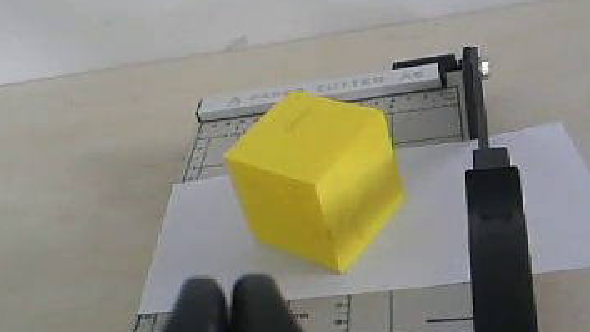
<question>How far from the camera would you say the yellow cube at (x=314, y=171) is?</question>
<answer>Measured from the camera, the yellow cube at (x=314, y=171) is 38.5cm away.</answer>
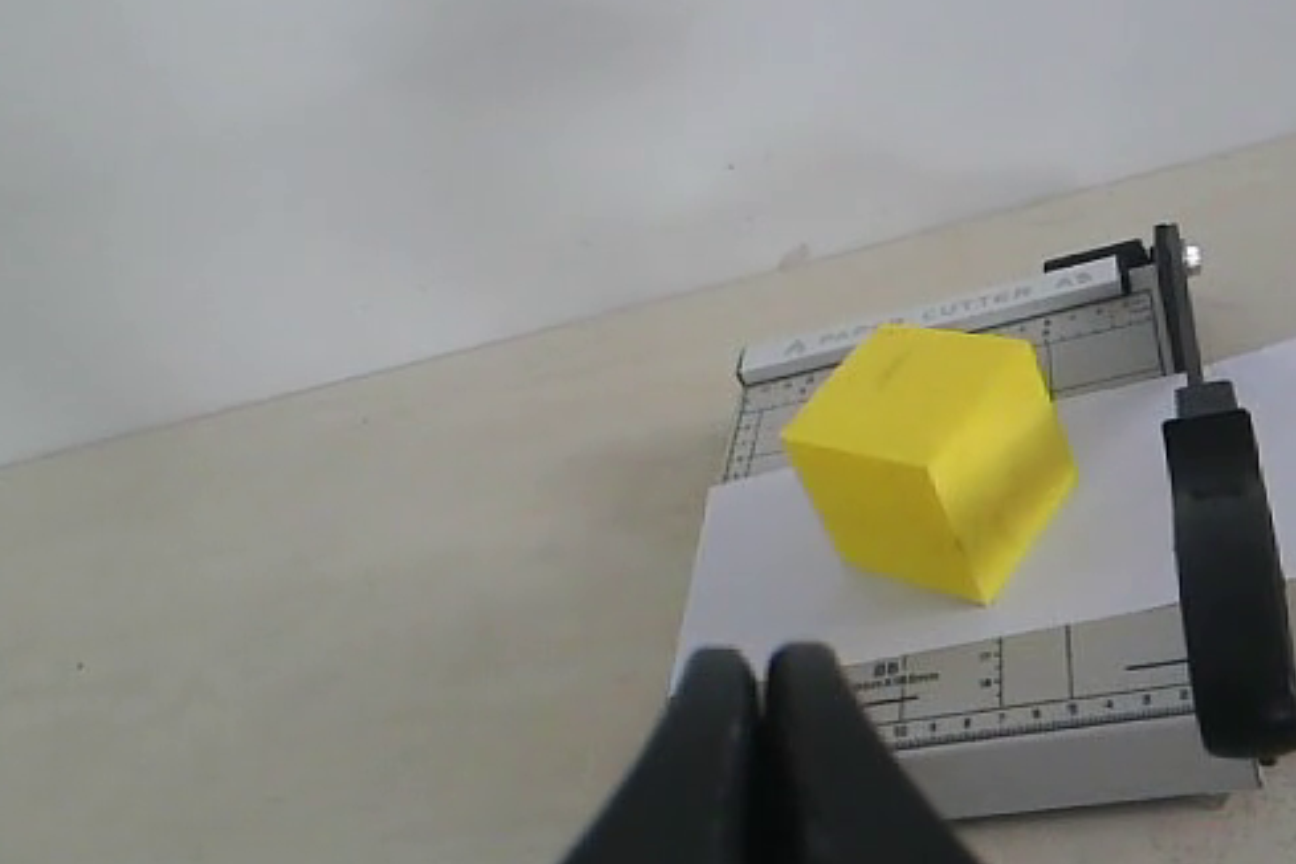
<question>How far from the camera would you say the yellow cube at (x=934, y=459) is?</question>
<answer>Measured from the camera, the yellow cube at (x=934, y=459) is 37.7cm away.</answer>
